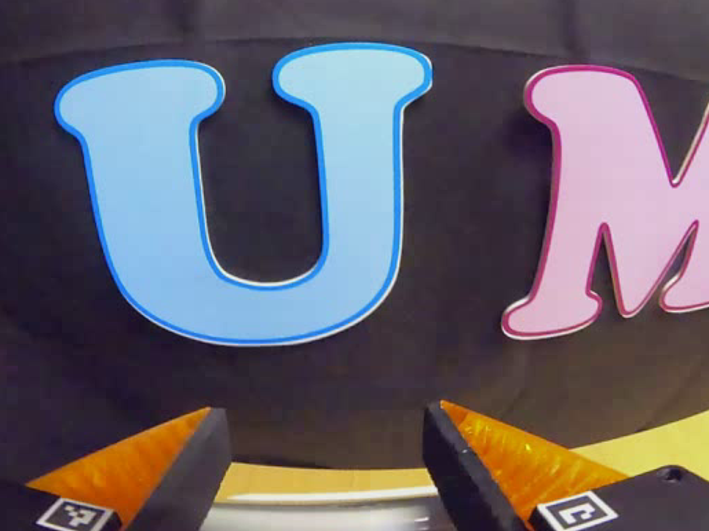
Looking through the camera, the spot at pixel (135, 289) is about 40.5 cm away.
The image puts the spot at pixel (595, 145) at a depth of 35.8 cm.
Between the spot at pixel (328, 271) and the spot at pixel (508, 389), the lens is nearest to the spot at pixel (328, 271).
The spot at pixel (572, 194) and the spot at pixel (371, 306) are 22.8 cm apart.
The camera depth at the spot at pixel (371, 306) is 42.0 cm.
Between the spot at pixel (572, 194) and the spot at pixel (555, 460), the one closer to the camera is the spot at pixel (555, 460).
